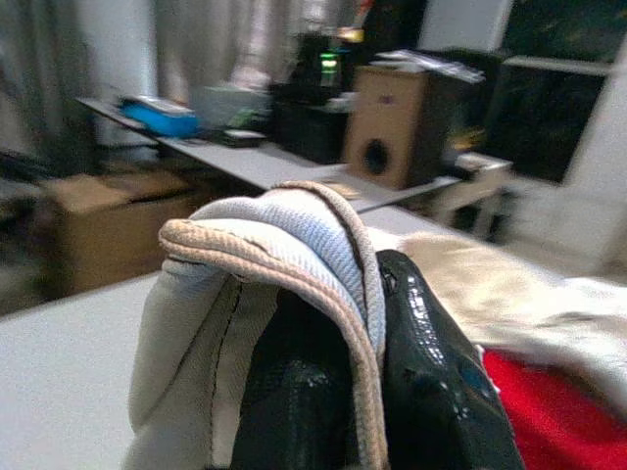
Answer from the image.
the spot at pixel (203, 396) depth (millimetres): 97
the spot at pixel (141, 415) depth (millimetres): 102
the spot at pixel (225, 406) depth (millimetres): 96
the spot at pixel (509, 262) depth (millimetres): 553
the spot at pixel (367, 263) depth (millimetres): 67
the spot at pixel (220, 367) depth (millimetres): 97
